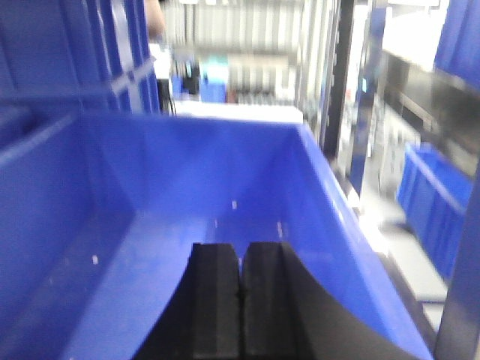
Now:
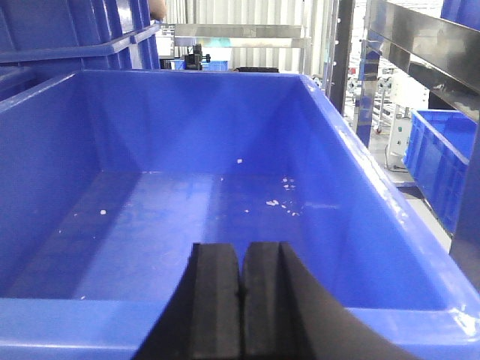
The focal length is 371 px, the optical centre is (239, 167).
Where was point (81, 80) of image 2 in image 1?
[79, 124]
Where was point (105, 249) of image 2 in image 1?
[96, 303]
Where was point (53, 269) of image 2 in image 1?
[43, 326]
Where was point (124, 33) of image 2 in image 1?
[123, 71]
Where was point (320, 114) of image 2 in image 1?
[316, 176]
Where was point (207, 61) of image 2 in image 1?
[204, 81]
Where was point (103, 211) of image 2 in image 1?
[95, 259]
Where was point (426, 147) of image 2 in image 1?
[419, 185]
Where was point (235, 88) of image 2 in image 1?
[232, 135]
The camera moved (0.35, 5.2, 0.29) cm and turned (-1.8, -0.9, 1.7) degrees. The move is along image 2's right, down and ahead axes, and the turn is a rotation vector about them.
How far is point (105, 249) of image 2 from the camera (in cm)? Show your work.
Same point in image 1: (96, 303)
Lens distortion: small
With the camera's turn undone = (96, 303) rotated by (1.8, 0.9, -1.7) degrees = (108, 293)
Shift in y = 293 - 249 = 44 px
Pixels from centre = 293 - 167 = 126 px
Depth = (focal length * move down - pixels from centre * move ahead) / shift = (371 * 5.2 - 126 * 0.29) / 44 = (1929.2 - 36.54) / 44 = 1892.66 / 44 = 43.0 cm
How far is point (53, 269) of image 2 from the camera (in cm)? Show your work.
Same point in image 1: (43, 326)
Lens distortion: small
With the camera's turn undone = (43, 326) rotated by (1.8, 0.9, -1.7) degrees = (57, 317)
Shift in y = 317 - 269 = 48 px
Pixels from centre = 317 - 167 = 150 px
Depth = (focal length * move down - pixels from centre * move ahead) / shift = (371 * 5.2 - 150 * 0.29) / 48 = (1929.2 - 43.5) / 48 = 1885.7 / 48 = 39.3 cm
